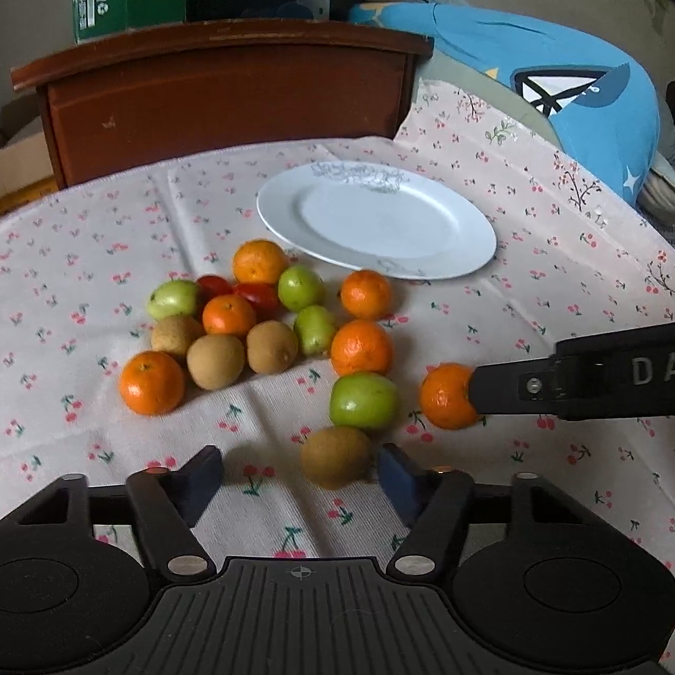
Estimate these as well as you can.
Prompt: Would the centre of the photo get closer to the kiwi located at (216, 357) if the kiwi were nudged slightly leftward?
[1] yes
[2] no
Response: [2] no

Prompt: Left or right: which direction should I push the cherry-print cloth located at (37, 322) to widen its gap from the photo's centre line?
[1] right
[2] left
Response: [2] left

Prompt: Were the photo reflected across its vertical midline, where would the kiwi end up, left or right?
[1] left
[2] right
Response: [2] right

